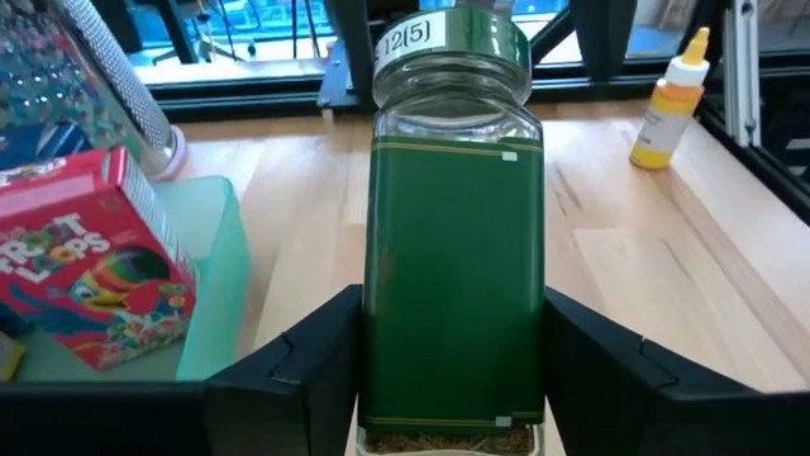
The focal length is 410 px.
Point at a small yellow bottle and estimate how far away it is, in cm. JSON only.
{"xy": [679, 88], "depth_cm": 32.9}
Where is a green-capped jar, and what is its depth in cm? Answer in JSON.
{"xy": [453, 240], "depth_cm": 8.9}
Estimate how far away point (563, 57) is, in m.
0.52
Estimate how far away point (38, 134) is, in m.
0.22
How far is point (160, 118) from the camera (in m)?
0.41
